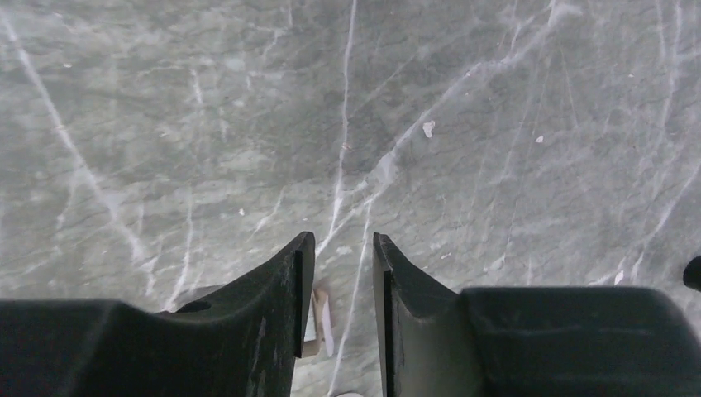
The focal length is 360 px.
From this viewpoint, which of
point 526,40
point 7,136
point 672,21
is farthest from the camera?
point 672,21

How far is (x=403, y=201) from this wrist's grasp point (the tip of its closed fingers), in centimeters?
7.6

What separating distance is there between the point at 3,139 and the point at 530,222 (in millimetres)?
292

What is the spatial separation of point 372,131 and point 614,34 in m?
0.168

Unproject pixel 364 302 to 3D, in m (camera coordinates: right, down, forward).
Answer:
(0.005, 0.066, 0.225)

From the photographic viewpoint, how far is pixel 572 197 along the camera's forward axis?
0.243 m

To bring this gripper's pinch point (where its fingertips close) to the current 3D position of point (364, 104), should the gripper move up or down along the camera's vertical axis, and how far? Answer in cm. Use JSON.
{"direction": "up", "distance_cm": 6.9}

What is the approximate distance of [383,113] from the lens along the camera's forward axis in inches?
7.91

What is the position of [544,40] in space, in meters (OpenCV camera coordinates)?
(0.112, -0.094, 0.213)

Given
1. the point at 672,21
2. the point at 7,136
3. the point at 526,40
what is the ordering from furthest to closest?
the point at 672,21
the point at 526,40
the point at 7,136

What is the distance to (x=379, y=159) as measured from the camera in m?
0.206

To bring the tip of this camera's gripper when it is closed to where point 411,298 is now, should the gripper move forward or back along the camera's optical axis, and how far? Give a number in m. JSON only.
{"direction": "back", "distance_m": 0.071}

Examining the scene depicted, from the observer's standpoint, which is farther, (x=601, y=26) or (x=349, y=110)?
(x=601, y=26)

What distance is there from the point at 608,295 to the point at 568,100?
0.760ft

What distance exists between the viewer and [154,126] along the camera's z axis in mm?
176

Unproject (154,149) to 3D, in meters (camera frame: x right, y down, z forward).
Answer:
(-0.102, -0.024, 0.178)

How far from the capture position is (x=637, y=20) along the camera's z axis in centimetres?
22.5

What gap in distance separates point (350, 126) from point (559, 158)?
141 millimetres

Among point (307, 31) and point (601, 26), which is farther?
point (601, 26)

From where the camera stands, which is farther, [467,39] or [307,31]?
[467,39]

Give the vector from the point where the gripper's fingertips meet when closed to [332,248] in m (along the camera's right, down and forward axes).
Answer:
(-0.009, 0.012, 0.063)

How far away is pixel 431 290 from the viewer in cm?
8.6

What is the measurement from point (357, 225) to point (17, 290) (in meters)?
0.177

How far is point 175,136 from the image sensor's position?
0.179 metres

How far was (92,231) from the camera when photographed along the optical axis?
180 mm

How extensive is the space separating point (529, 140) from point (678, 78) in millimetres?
120

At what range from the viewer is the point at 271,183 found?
0.195 m
